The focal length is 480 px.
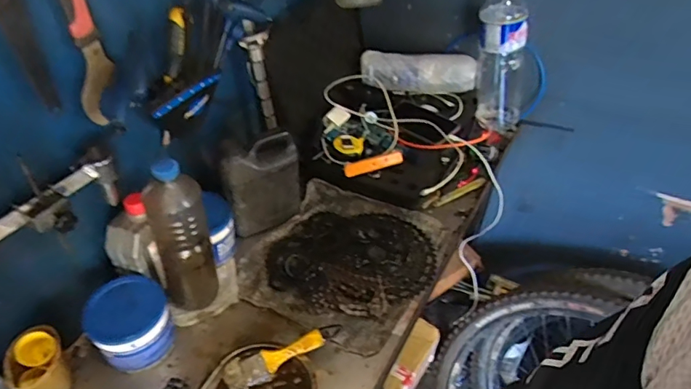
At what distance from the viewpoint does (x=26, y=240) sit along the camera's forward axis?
1.961ft

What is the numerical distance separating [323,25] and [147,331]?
69.3 cm

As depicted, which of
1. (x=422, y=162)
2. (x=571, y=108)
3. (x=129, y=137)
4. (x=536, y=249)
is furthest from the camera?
(x=536, y=249)

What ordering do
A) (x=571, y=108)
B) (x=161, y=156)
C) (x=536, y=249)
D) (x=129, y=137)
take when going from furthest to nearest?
(x=536, y=249) > (x=571, y=108) > (x=161, y=156) > (x=129, y=137)

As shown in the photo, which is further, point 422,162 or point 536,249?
point 536,249

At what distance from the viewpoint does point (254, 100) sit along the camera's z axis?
2.858 ft

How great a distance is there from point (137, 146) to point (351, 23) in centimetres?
57.6

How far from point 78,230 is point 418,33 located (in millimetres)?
792

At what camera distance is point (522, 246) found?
127.1 cm

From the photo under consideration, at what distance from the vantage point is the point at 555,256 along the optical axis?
125.1 cm

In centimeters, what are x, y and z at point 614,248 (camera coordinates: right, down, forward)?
(65.8, 13.1, 116.3)

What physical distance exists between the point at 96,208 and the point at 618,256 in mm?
1144

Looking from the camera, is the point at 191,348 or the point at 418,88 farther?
the point at 418,88

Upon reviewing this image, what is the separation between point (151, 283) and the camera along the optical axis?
2.177 feet

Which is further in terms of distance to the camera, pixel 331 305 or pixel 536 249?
pixel 536 249

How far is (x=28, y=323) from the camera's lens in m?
0.619

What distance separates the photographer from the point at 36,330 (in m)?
0.604

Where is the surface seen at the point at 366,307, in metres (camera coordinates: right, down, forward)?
(0.032, 0.173, 0.734)

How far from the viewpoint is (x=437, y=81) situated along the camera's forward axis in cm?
103.0

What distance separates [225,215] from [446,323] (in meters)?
0.806

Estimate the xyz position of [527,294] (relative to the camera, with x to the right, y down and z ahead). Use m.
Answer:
(0.439, 0.241, 1.147)

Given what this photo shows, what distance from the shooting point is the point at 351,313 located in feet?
2.403

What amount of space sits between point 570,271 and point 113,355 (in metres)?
0.992
